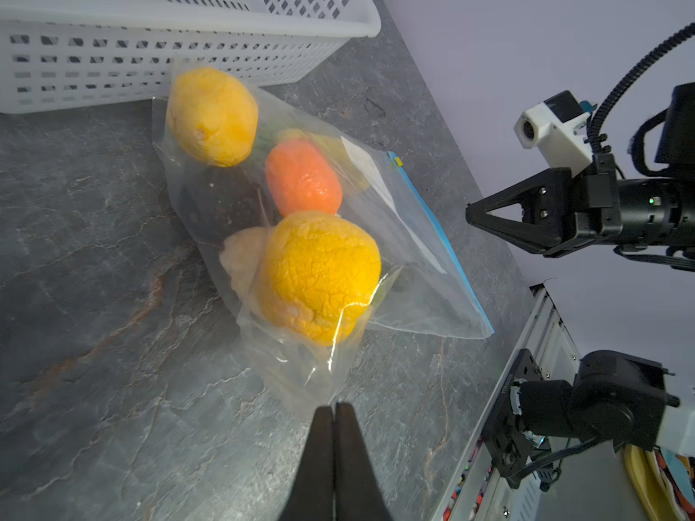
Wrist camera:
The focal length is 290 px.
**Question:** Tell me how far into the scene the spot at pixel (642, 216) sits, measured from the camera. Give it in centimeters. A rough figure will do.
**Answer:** 26 cm.

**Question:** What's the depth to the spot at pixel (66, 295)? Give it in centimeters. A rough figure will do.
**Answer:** 16 cm.

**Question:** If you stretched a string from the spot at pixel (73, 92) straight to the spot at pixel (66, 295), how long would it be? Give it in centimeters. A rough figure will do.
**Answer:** 12 cm.

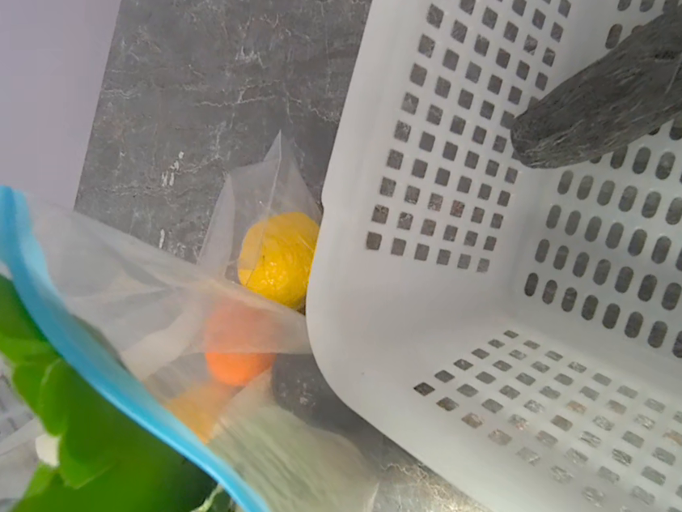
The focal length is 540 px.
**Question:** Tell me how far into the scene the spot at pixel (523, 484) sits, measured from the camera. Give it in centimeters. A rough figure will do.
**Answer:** 16 cm.

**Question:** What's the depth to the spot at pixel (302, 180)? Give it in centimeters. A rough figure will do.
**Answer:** 37 cm.

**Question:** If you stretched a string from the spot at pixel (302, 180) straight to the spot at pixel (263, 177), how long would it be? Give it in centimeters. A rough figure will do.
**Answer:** 4 cm.

